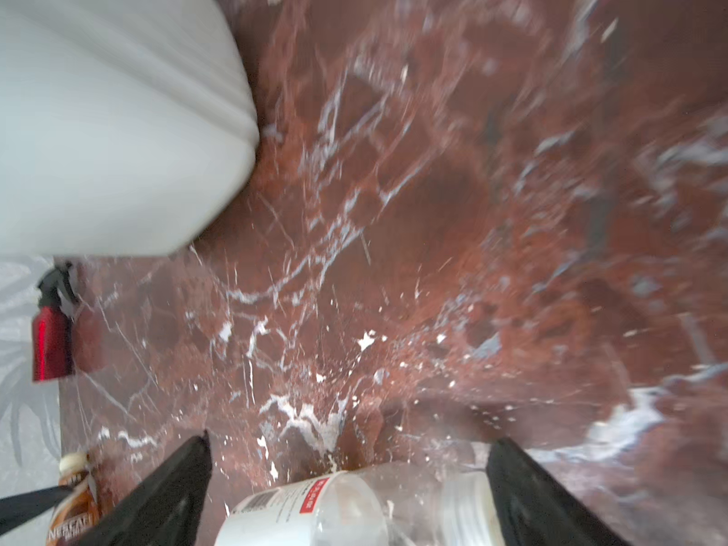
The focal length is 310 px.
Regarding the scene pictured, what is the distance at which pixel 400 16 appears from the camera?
8.02 inches

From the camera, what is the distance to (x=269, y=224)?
26.3 centimetres

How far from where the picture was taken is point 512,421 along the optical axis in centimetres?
16.5

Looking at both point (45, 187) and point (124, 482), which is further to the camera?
point (124, 482)

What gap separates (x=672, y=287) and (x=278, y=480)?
10.87 inches

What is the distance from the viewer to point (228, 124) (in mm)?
224

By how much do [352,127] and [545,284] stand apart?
0.15 m

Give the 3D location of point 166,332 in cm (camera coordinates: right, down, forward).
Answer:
(-23.2, 6.5, 34.8)

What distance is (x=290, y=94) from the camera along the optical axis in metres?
0.25

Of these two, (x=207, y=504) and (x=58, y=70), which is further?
(x=207, y=504)

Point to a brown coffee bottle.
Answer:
(75, 501)

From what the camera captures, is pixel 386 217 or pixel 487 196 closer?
pixel 487 196

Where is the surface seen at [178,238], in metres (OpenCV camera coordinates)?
(-0.176, -0.031, 0.281)

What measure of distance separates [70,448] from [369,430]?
2.091 ft

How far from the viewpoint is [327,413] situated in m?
0.23

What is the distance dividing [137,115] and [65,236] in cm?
11.5

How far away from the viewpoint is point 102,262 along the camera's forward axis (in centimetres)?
45.4

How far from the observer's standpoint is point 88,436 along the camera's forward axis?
0.47m
